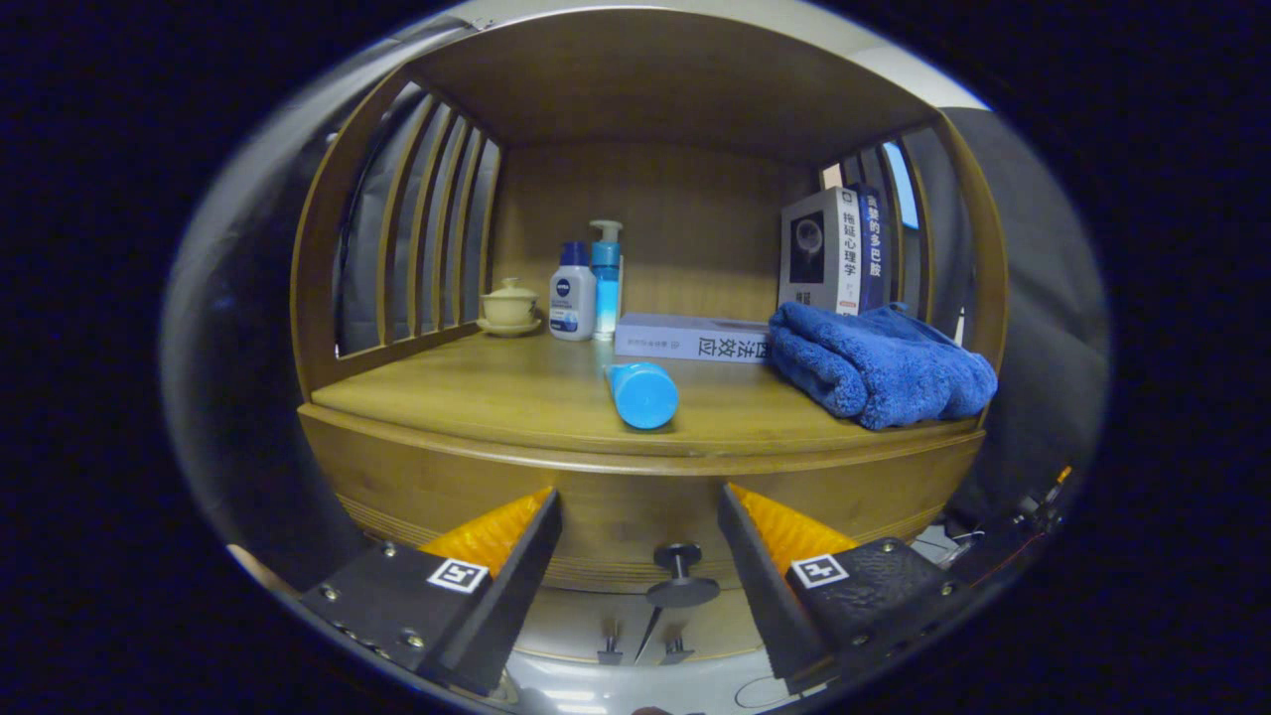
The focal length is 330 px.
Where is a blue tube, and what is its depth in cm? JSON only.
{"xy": [642, 393], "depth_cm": 15.4}
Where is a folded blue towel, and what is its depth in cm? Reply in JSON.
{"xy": [879, 362], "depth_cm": 15.6}
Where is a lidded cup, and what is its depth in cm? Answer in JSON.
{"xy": [508, 306], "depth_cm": 37.8}
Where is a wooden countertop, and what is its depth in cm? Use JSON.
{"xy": [477, 392], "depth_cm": 19.7}
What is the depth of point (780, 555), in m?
0.083
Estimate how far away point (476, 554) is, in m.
0.079
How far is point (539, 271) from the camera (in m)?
0.455
